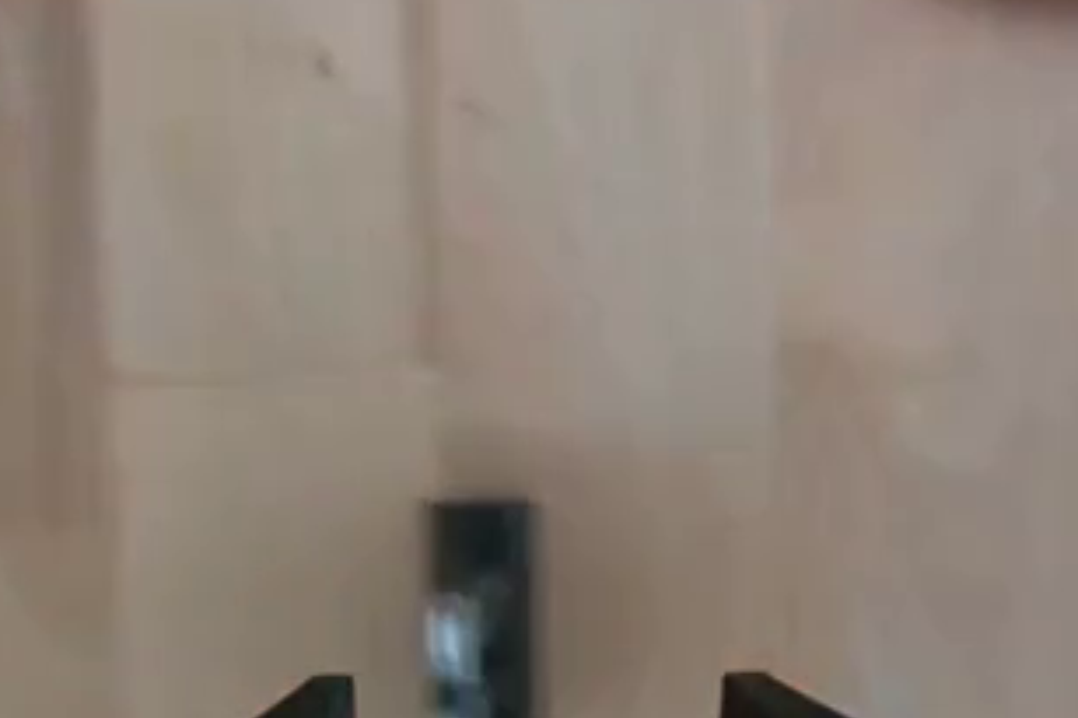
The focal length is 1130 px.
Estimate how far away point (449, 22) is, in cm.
15.6
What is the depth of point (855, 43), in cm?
15.3
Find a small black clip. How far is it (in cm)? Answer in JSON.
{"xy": [484, 625], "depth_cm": 15.7}
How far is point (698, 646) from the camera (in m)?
0.159
